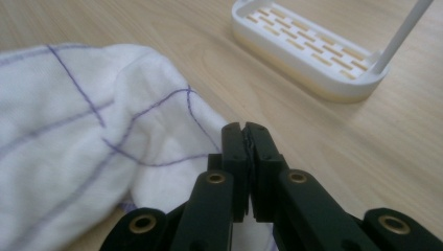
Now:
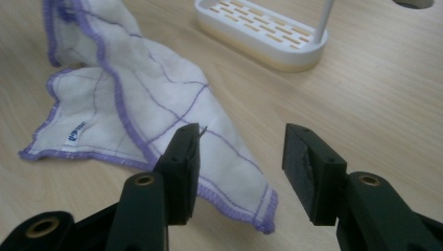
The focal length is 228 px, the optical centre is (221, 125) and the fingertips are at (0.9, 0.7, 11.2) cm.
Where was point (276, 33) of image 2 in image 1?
[324, 54]
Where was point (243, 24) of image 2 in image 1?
[286, 39]
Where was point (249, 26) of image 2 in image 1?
[292, 42]
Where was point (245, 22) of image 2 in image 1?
[287, 37]
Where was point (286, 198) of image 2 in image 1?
out of view
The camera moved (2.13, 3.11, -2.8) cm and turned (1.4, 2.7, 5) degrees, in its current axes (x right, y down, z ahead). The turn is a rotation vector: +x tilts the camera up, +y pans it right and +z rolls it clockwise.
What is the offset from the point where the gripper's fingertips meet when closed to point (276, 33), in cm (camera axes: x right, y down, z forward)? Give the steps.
Same point in image 1: (324, 54)
Lens distortion: small
Without the rotation = (324, 54) rotated by (-1.4, -2.7, -5) degrees = (305, 53)
Disparity in x = 305 - 276 = 29 px
Pixels from centre = 305 - 221 = 84 px
Depth = (focal length × move right - pixels from centre × move ahead) / disparity = (228 × 2.13 - 84 × (-2.8)) / 29 = (485.64 - (-235.2)) / 29 = 720.84 / 29 = 24.9 cm
Right of the camera = (x - centre x) × depth / focal length = (276 - 221) × 24.9 / 228 = 6.0 cm
Down from the camera = (y - centre y) × depth / focal length = (33 - 125) × 24.9 / 228 = -10.0 cm
From the fingertips = (right, down, depth) - fingertips = (6.0, -10.0, 24.9) - (0.9, 0.7, 11.2) = (5.1, -10.7, 13.7) cm
If I closed now, would that point be between the fingertips? no
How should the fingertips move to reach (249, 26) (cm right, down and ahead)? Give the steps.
Same point in image 1: (292, 42)
Lens distortion: small
Without the rotation = (292, 42) rotated by (-1.4, -2.7, -5) degrees = (273, 44)
Disparity in x = 273 - 249 = 24 px
Pixels from centre = 273 - 221 = 52 px
Depth = (focal length × move right - pixels from centre × move ahead) / disparity = (228 × 2.13 - 52 × (-2.8)) / 24 = (485.64 - (-145.6)) / 24 = 631.24 / 24 = 26.3 cm
Right of the camera = (x - centre x) × depth / focal length = (249 - 221) × 26.3 / 228 = 3.2 cm
Down from the camera = (y - centre y) × depth / focal length = (26 - 125) × 26.3 / 228 = -11.4 cm
From the fingertips = (right, down, depth) - fingertips = (3.2, -11.4, 26.3) - (0.9, 0.7, 11.2) = (2.3, -12.1, 15.1) cm
If I closed now, would that point be between the fingertips? no
